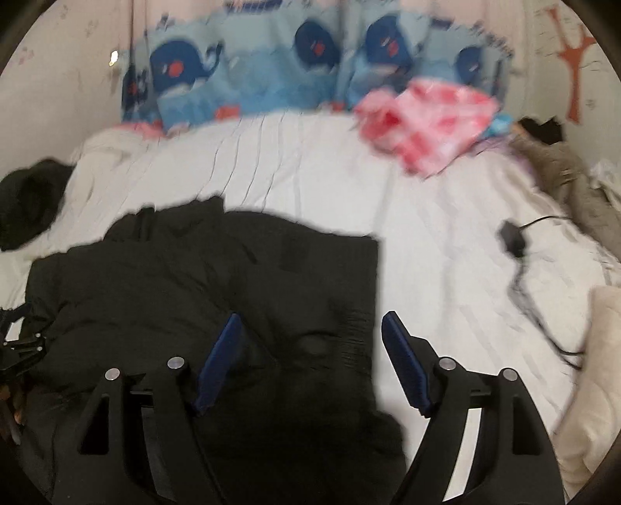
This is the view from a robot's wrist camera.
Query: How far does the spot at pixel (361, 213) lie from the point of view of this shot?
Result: 30.6 cm
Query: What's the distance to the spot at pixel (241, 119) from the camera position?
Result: 63.9 cm
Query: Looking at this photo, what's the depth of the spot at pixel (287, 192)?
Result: 36.3 cm
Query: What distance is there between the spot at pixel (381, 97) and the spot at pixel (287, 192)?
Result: 31.4 cm
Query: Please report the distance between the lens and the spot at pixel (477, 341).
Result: 15.0 cm
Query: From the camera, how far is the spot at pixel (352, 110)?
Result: 59.6 cm
